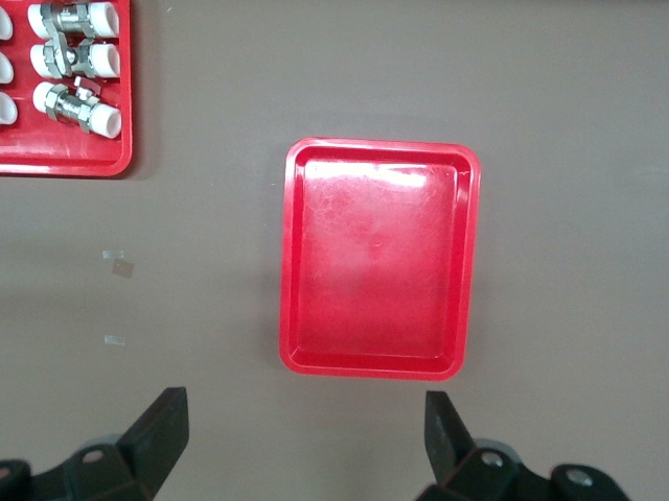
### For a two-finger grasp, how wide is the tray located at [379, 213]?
The tray located at [379, 213]: about 26.1 cm.

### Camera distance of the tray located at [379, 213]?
The tray located at [379, 213] sits about 57.7 cm away.

